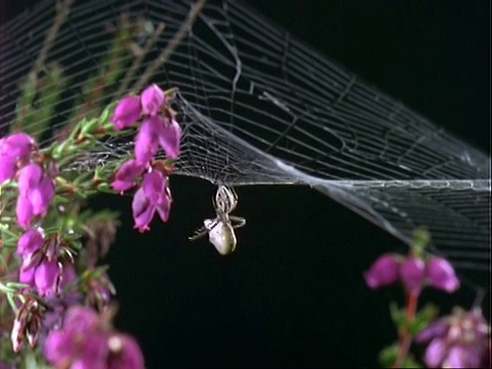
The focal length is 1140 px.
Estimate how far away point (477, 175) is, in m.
0.188
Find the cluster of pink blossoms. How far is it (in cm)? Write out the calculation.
Location: (145, 153)
Edges: (148, 87), (148, 229)
Span in the image = 229 - 87 = 142 px
Actual span ≈ 1.6 cm
Depth = focal length * actual span / span in the image = 1140 * 1.6 / 142 = 12.8 cm
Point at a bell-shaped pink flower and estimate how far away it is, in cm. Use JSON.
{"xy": [33, 194], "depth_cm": 12.7}
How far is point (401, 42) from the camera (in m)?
0.188
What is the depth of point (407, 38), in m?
0.188
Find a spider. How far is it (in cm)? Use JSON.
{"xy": [221, 222], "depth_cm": 16.2}
